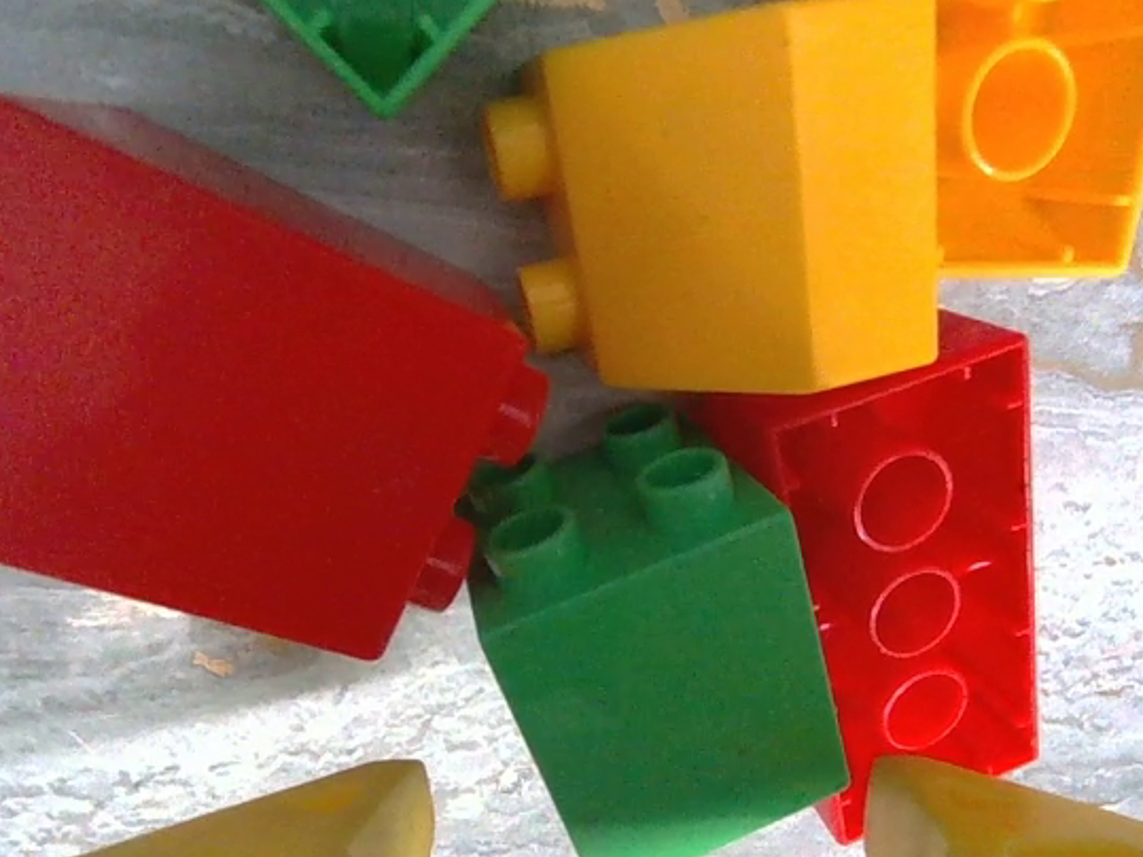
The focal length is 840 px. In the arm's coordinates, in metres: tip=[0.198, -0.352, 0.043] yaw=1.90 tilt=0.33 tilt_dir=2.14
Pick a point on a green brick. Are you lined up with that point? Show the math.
Green brick: at (656, 660)
Spot straight below the gripper: (645, 804)
Gap right in the picture ~ 0.000 m
Gap up in the picture ~ 0.021 m
Picture right, in the arm's axes = (cos(yaw), sin(yaw)) = (cos(1.90), sin(1.90)) = (-0.323, 0.946)
Picture up, in the arm's axes = (-sin(yaw), cos(yaw)) = (-0.946, -0.323)
Move = gap right * picture right + gap up * picture up = 0.000 * (-0.323, 0.946) + 0.021 * (-0.946, -0.323) = (-0.020, -0.007) m
New position = tip + move = (0.198, -0.352) + (-0.020, -0.007) = (0.178, -0.359) m
Distance to move = sqrt((-0.020)**2 + (-0.007)**2) = 0.021 m
Lined up (within 0.02 m)? 0.021 >= 0.02, so no
